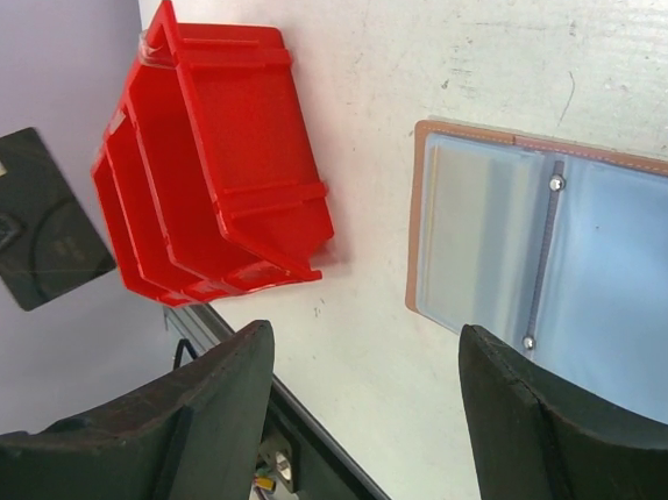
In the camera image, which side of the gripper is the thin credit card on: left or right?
left
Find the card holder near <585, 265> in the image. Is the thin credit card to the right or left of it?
left
